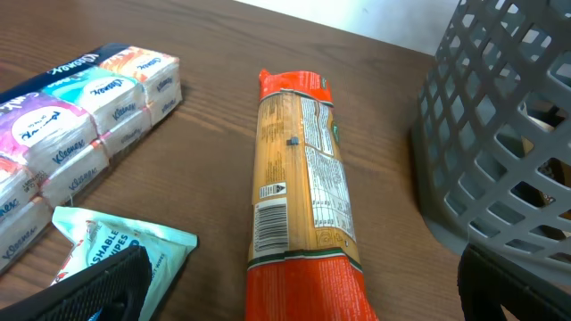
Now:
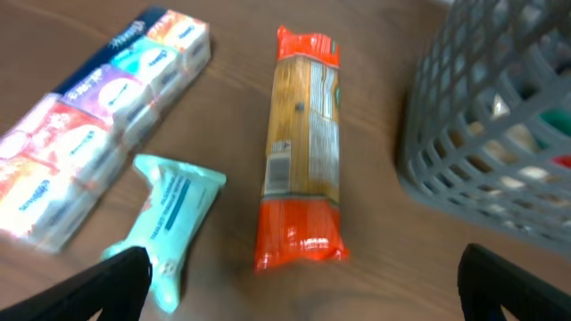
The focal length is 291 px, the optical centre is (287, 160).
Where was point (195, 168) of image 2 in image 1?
[151, 227]
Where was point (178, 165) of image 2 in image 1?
[125, 222]
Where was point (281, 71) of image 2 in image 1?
[266, 108]
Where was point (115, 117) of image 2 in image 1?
[32, 154]
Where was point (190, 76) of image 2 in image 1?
[154, 117]
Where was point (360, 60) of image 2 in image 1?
[353, 101]
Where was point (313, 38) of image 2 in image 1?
[300, 75]
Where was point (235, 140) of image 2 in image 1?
[211, 190]
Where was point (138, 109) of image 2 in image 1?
[73, 148]
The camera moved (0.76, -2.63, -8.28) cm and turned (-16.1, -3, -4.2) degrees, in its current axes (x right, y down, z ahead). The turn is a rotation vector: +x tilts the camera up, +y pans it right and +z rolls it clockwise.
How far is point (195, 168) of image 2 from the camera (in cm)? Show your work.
In image 1: (151, 227)
Lens distortion: small
Corrected for the turn = (151, 227) rotated by (16.1, 3, 4.2) degrees = (170, 134)
Shift in y = 134 - 168 = -34 px
Pixels from centre = 134 - 160 = -26 px
Depth = (focal length * move down - pixels from centre * move ahead) / shift = (291 * (-2.63) - (-26) * (-8.28)) / (-34) = (-765.33 - 215.28) / (-34) = -980.61 / (-34) = 28.8 cm
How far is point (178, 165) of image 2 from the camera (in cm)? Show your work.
In image 1: (125, 222)
Lens distortion: small
Corrected for the turn = (125, 222) rotated by (16.1, 3, 4.2) degrees = (146, 128)
Shift in y = 128 - 165 = -37 px
Pixels from centre = 128 - 160 = -32 px
Depth = (focal length * move down - pixels from centre * move ahead) / shift = (291 * (-2.63) - (-32) * (-8.28)) / (-37) = (-765.33 - 264.96) / (-37) = -1030.29 / (-37) = 27.8 cm
